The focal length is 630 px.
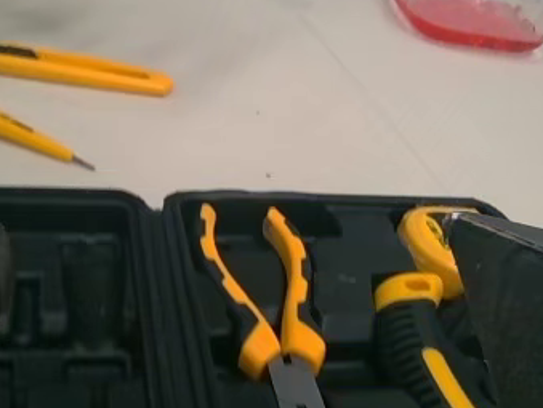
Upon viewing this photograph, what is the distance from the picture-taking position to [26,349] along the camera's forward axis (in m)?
0.24

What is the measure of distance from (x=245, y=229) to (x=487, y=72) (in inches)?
15.28

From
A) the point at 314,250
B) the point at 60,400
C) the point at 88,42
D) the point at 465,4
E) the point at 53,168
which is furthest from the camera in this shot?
the point at 465,4

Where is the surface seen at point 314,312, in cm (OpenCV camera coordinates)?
(1.7, 4.6, 27.6)

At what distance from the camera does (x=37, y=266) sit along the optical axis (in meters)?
0.26

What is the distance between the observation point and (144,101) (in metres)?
0.44

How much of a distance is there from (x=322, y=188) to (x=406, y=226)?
80 mm

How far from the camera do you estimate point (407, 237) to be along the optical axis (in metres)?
0.32

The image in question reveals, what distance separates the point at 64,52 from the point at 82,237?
23.2cm

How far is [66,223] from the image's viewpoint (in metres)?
0.29

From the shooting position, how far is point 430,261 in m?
0.31

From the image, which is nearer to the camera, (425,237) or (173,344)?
(173,344)

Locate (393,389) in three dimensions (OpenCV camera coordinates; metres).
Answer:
(0.045, 0.069, 0.248)

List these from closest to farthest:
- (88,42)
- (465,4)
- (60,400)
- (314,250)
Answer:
(60,400), (314,250), (88,42), (465,4)

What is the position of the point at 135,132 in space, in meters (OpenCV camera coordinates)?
(-0.090, -0.047, 0.403)

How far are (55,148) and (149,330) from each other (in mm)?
165

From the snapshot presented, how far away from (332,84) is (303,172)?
0.477 feet

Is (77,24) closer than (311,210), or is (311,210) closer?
(311,210)

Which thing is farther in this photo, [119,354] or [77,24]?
[77,24]

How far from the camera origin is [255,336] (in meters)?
0.25

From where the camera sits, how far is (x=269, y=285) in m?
0.28

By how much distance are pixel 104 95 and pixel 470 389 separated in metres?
0.30

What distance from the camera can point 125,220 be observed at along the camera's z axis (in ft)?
0.96
